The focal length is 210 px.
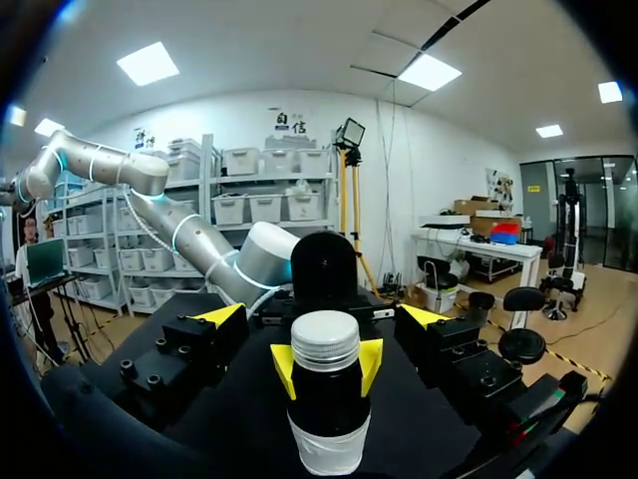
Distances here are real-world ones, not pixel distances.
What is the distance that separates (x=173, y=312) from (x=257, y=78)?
7.750 ft

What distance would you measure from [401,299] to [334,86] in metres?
2.641

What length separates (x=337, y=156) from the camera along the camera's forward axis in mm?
1809

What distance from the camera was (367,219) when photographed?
2391mm

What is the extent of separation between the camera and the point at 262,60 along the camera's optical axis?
4.753 feet

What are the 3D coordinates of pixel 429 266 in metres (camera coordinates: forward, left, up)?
(1.450, -0.803, -0.229)

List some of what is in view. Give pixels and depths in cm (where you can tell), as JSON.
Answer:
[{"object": "bottle", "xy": [327, 419]}, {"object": "cap", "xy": [323, 338], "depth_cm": 9.8}]

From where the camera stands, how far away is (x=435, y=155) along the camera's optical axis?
8.276ft

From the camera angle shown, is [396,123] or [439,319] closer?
[439,319]

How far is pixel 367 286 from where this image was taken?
2443mm

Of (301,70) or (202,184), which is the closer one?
(202,184)

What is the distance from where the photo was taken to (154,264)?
1.460 meters

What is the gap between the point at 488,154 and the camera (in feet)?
9.136

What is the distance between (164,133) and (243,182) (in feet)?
4.532

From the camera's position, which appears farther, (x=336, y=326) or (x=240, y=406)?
(x=240, y=406)

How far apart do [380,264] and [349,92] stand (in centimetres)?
220.9

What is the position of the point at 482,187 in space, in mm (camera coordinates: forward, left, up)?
(2792, -2748, 858)

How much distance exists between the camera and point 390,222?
8.058 feet
